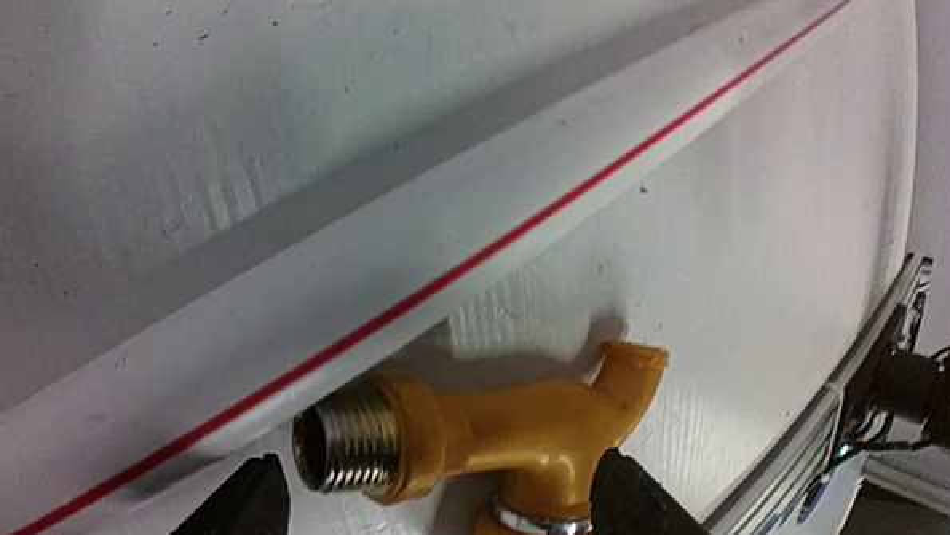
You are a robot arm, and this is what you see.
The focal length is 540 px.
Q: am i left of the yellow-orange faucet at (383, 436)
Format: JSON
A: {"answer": false}
